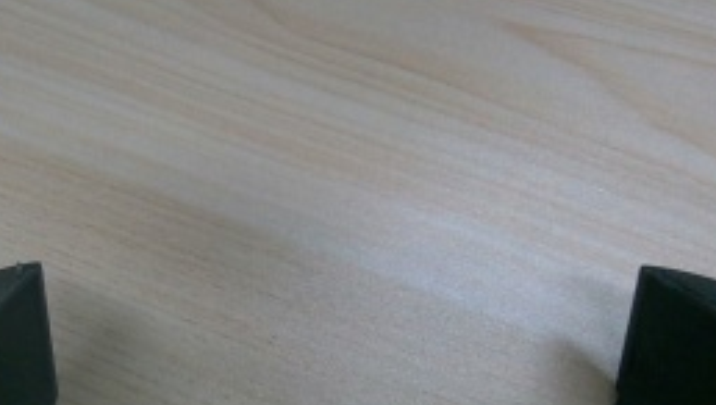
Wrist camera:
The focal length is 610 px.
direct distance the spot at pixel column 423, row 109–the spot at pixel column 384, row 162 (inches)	0.6
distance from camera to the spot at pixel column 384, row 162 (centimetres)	12.0
